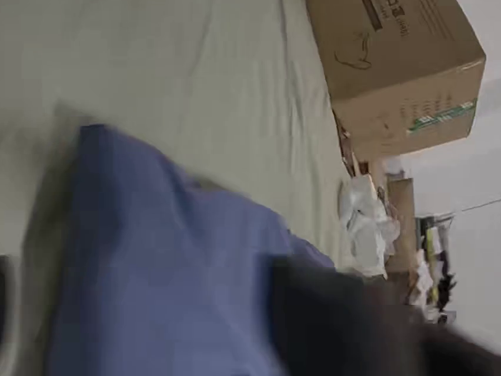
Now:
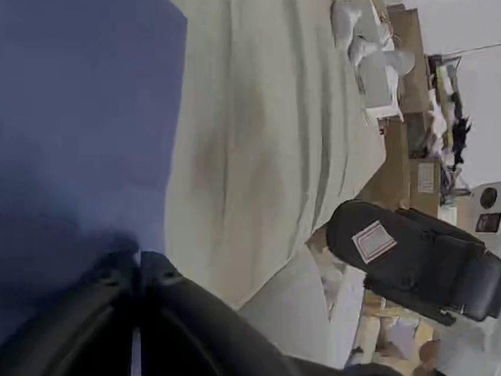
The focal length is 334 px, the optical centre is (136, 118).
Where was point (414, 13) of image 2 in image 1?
[409, 182]
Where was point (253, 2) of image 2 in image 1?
[298, 203]
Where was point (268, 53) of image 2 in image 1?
[301, 233]
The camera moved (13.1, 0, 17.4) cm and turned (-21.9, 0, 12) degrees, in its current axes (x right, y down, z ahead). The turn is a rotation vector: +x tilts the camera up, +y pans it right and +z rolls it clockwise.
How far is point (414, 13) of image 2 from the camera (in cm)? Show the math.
Same point in image 1: (409, 182)
Lens distortion: too large to triangulate
Depth ≈ 123.7 cm
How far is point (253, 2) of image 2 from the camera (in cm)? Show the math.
Same point in image 1: (298, 203)
Lens distortion: too large to triangulate
Depth ≈ 24.6 cm
